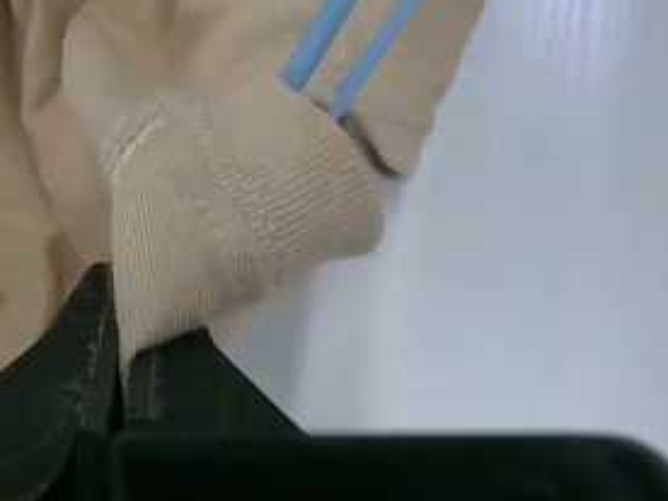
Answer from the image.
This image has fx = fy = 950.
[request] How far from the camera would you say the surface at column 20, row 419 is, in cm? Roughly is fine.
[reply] 9
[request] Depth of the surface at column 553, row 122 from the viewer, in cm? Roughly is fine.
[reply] 37
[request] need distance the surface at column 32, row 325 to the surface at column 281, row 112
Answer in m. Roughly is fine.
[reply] 0.23
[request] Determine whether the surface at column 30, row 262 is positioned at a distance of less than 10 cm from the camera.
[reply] No
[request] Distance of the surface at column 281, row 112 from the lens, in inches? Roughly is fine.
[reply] 6
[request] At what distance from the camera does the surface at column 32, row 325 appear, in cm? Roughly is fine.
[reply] 34
